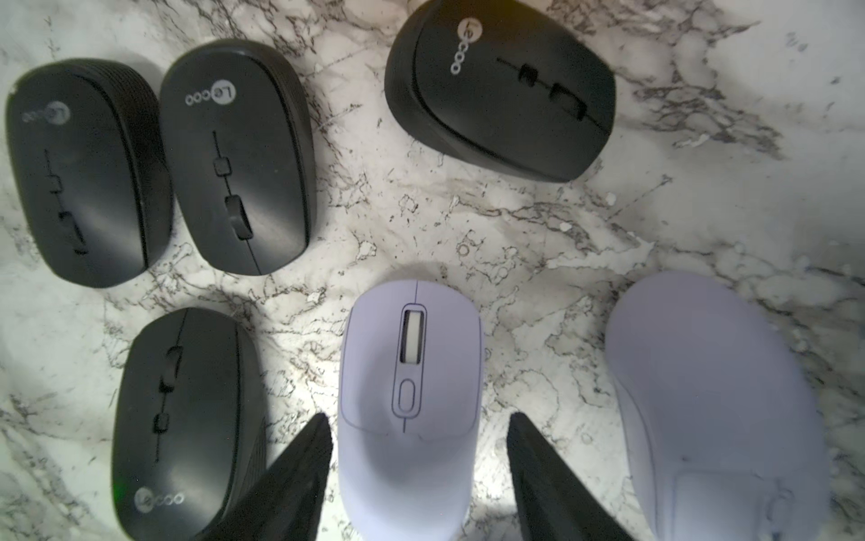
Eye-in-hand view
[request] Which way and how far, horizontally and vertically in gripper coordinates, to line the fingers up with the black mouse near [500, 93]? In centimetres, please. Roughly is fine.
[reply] right 3 centimetres, up 9 centimetres
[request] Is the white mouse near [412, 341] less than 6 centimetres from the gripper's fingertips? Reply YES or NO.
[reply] YES
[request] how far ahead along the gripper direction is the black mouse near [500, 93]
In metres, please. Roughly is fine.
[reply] 0.07 metres
